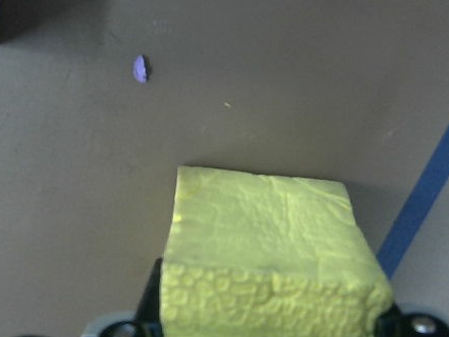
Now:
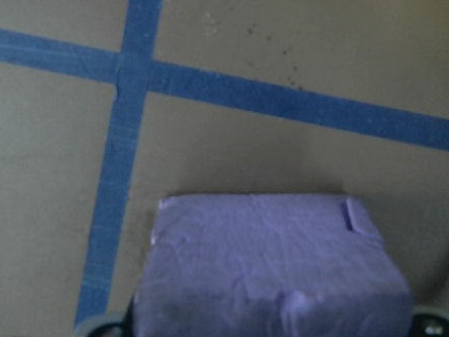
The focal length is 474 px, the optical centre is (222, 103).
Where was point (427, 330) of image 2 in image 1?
on the gripper
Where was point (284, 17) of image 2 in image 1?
out of view
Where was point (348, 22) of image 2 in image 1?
out of view
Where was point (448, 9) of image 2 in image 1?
out of view
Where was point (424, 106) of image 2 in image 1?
out of view
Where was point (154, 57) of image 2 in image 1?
out of view
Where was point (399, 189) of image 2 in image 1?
out of view
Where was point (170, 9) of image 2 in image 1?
out of view
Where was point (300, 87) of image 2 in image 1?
out of view
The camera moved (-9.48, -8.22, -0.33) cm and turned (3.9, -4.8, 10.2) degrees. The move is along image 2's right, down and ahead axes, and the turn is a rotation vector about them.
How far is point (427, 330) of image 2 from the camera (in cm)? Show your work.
In image 1: it moves with the camera, so can't triangulate
Estimated depth ≈ 11.2 cm
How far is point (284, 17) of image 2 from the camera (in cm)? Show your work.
In image 1: out of view, so can't triangulate
Estimated depth ≈ 14.7 cm
